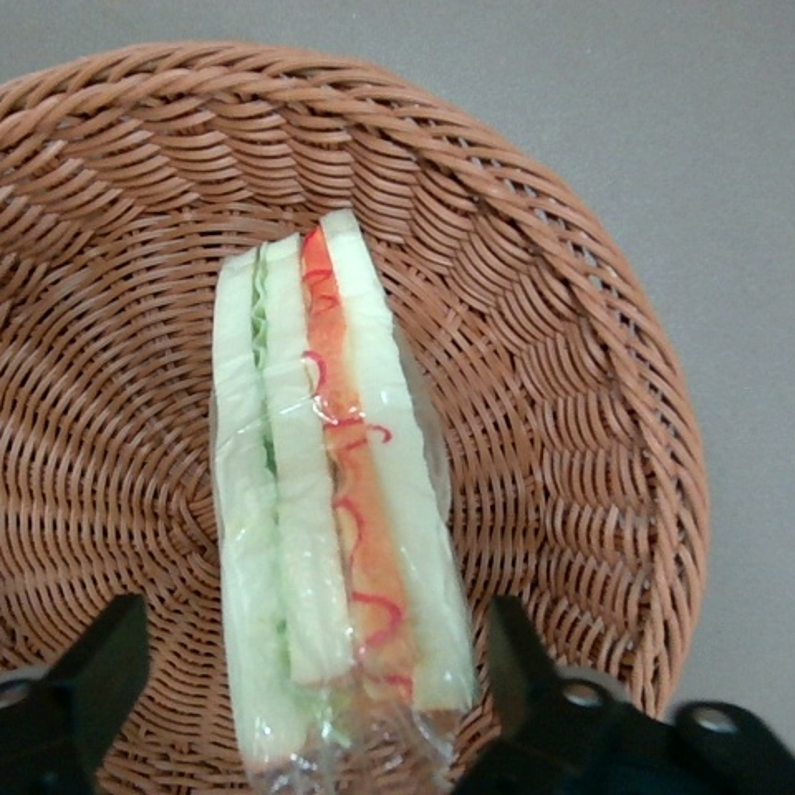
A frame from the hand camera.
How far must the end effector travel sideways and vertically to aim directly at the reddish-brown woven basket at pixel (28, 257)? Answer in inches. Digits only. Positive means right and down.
[-4.1, -3.6]
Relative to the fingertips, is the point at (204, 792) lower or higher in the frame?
lower
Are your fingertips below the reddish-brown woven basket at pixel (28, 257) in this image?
yes
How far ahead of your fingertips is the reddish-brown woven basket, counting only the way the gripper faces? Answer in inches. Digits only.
2.8
